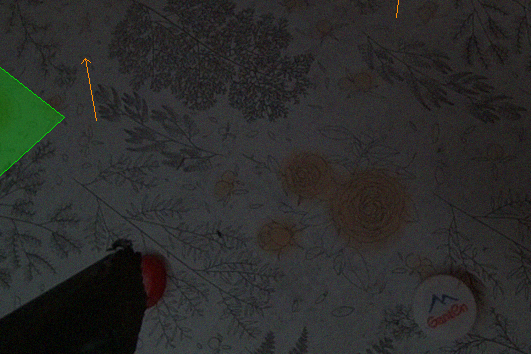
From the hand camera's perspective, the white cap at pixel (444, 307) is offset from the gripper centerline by 12.0 cm down.
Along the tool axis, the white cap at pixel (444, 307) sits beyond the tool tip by 9.5 cm.
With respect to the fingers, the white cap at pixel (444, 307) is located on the right.
